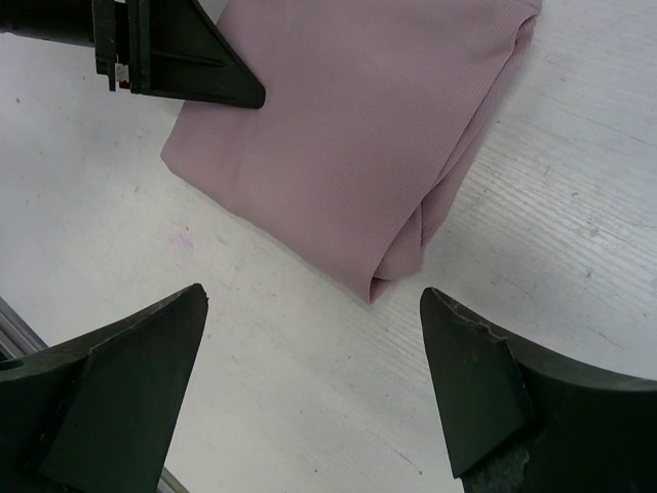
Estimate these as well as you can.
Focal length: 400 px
What left-right shift would put the TCP in line with the pink cloth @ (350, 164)? (Unit: cm) Number only. Positive means right.
1.9

How far is the pink cloth beyond where the jaws currently end, along the gripper axis? (Unit: cm) Number only.
11.8

